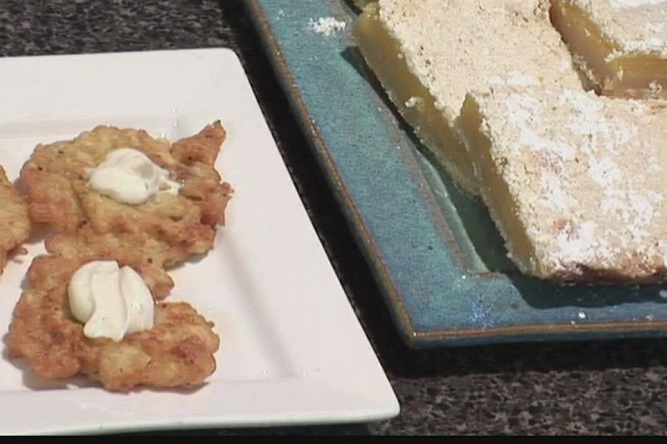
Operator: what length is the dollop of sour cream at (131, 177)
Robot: 2.6 centimetres.
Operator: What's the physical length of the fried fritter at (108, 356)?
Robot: 5.5 centimetres.
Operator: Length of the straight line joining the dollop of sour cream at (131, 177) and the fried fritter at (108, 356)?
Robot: 6.8 centimetres.
